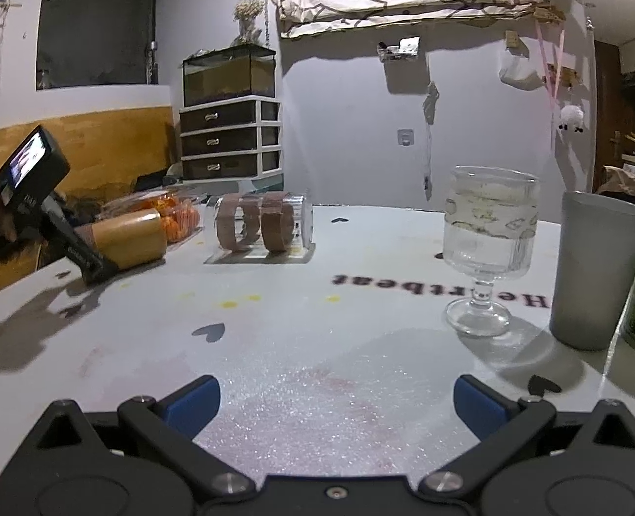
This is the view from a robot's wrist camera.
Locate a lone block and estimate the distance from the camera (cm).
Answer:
There isn't a lone block in this view.
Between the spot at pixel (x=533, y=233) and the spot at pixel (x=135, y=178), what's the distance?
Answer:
144.0 cm.
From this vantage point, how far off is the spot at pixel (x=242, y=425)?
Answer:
18.7 cm.
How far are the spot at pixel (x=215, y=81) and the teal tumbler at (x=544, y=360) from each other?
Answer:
I can't see the teal tumbler here.
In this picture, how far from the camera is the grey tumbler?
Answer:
20.0 cm.
